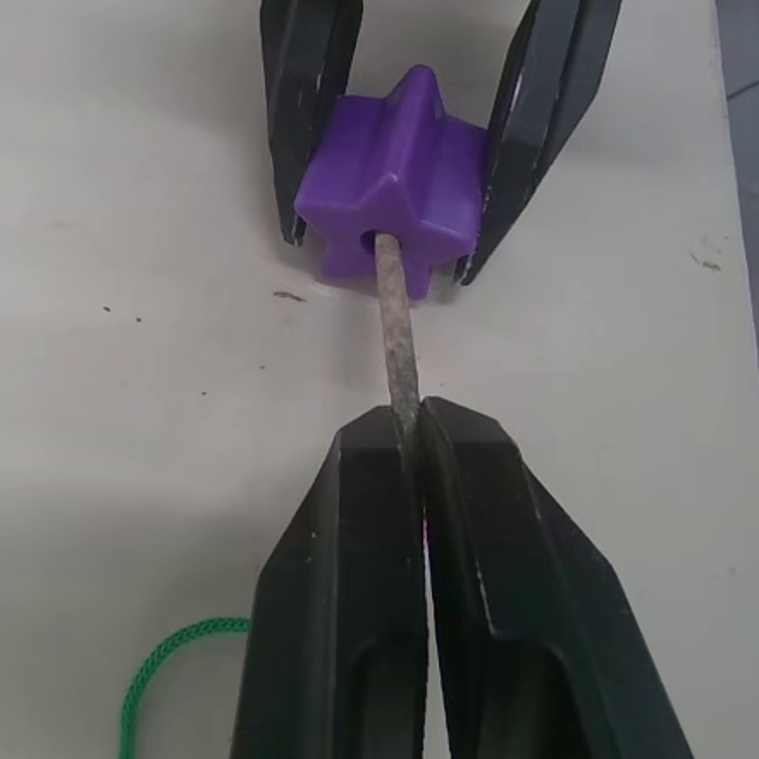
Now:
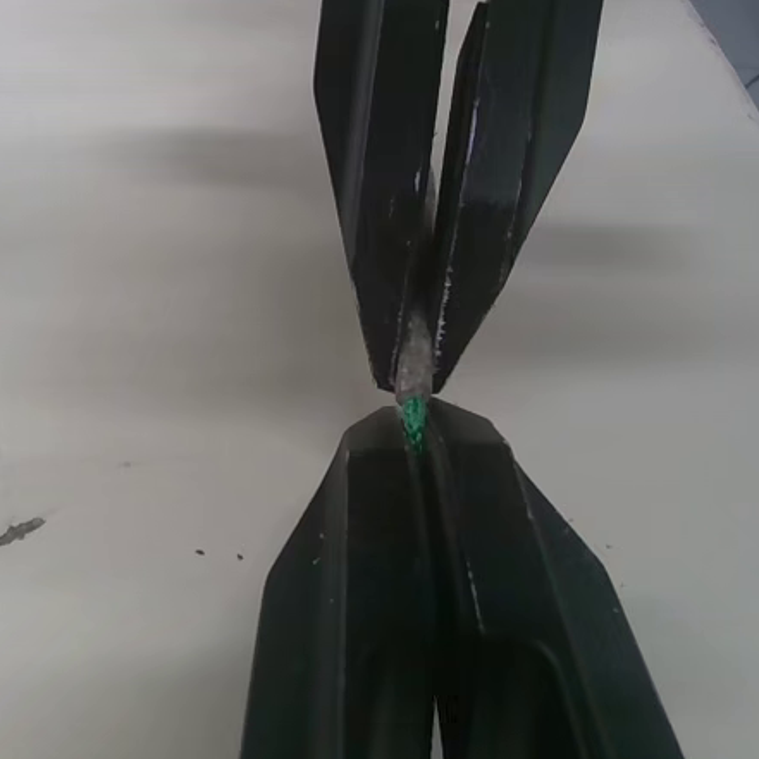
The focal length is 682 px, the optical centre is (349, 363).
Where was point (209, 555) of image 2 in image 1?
[111, 312]
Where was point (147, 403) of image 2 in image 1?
[88, 179]
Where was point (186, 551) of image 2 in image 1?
[93, 305]
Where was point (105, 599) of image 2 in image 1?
[19, 326]
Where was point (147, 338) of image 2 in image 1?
[100, 124]
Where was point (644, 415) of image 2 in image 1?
[507, 292]
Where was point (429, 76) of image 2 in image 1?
moved
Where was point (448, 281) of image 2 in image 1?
moved
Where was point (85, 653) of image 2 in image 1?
out of view
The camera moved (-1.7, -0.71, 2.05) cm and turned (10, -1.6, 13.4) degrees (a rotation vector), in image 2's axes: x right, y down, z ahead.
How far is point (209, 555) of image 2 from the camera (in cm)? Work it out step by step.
In image 1: (111, 312)
Lens distortion: small
With the camera's turn undone = (111, 312) rotated by (-10, 1.6, -13.4) degrees = (139, 485)
Shift in x = 139 − 209 = -70 px
Pixels from centre = 139 − 349 = -210 px
Depth = (focal length × move right − pixels from centre × move ahead) / shift = (682 × (-1.7) − (-210) × 2.05) / (-70) = (-1159.4 − (-430.5)) / (-70) = -728.9 / (-70) = 10.4 cm
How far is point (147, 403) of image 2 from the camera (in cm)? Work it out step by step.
In image 1: (88, 179)
Lens distortion: small
With the camera's turn undone = (88, 179) rotated by (-10, 1.6, -13.4) degrees = (95, 363)
Shift in x = 95 − 147 = -52 px
Pixels from centre = 95 − 349 = -254 px
Depth = (focal length × move right − pixels from centre × move ahead) / shift = (682 × (-1.7) − (-254) × 2.05) / (-52) = (-1159.4 − (-520.7)) / (-52) = -638.7 / (-52) = 12.3 cm
